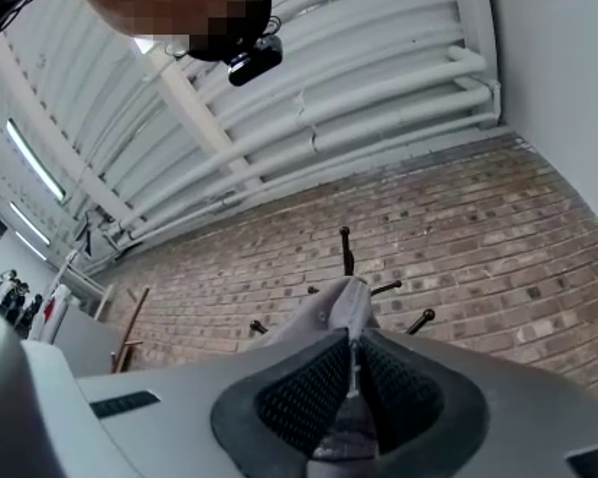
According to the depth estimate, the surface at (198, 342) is 108.8 centimeters from the camera.
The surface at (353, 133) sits 104.1 centimeters from the camera.
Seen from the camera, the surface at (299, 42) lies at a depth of 103.8 centimeters.
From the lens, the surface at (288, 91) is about 129.5 centimeters away.
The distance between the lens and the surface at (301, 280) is 98.8 centimeters.
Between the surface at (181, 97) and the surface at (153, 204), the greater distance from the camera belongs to the surface at (153, 204).
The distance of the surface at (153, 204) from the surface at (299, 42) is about 170.9 centimeters.
